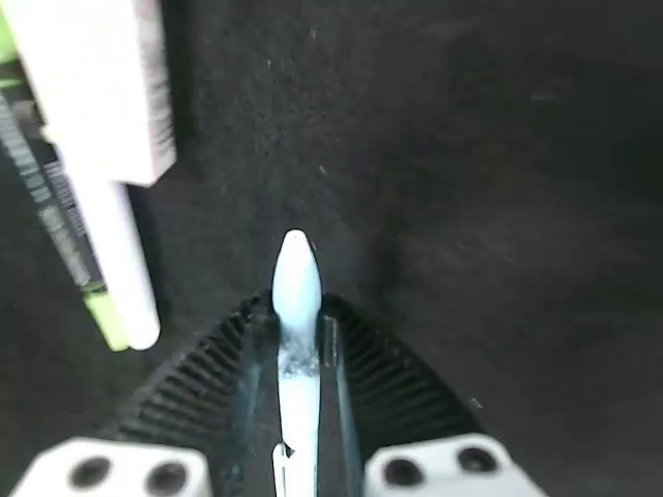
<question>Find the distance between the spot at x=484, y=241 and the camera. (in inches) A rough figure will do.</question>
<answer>Estimated at 6in.</answer>
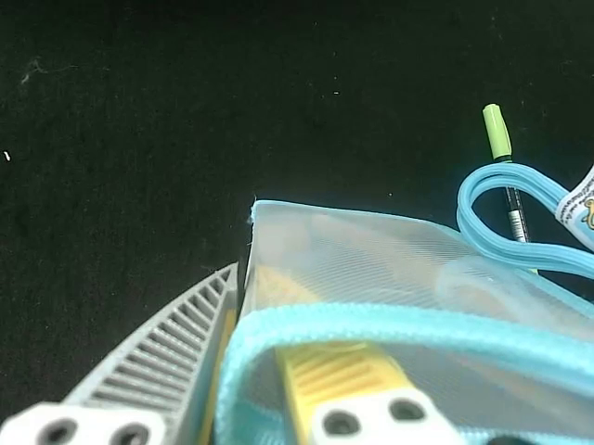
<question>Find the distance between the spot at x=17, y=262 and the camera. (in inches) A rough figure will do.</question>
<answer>Estimated at 8in.</answer>
